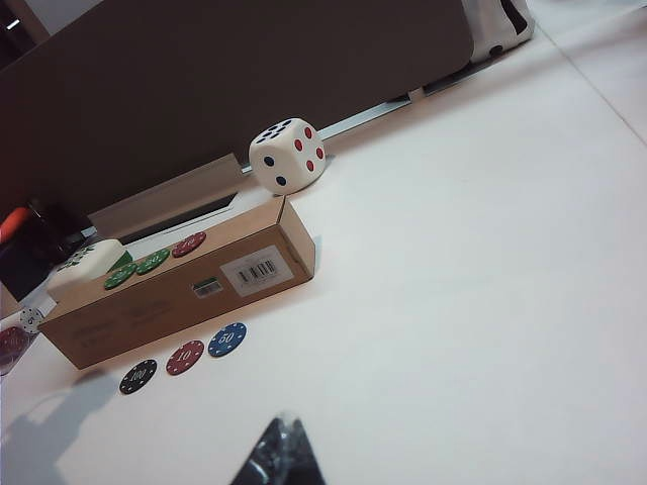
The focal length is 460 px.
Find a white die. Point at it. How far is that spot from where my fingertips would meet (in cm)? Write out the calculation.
Where the fingertips would meet: pixel (286, 419), depth ≈ 9.6 cm
White die: pixel (288, 154), depth ≈ 61.5 cm
Forward = object depth − fingertip depth = 61.5 − 9.6 = 51.9 cm
Right of the fingertips ≈ -4.6 cm
Down from the fingertips ≈ -15.4 cm
Total distance = √(forward² + right² + down²) = √(51.9² + (-4.6)² + (-15.4)²) = 54.3 cm
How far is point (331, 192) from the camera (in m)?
0.588
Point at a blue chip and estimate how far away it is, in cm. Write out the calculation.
Pixel: (227, 338)
Edge pixels: (209, 354), (244, 325)
Size in the image = √((244 − 209)² + (354 − 325)²) = 45 px
True size ≈ 3.9 cm
Depth = focal length × true size ÷ size in the image = 460 × 3.9 ÷ 45 = 39.9 cm
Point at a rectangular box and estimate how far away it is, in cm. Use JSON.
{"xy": [153, 308], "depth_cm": 46.1}
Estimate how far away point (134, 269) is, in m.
0.480
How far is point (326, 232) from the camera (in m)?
0.500
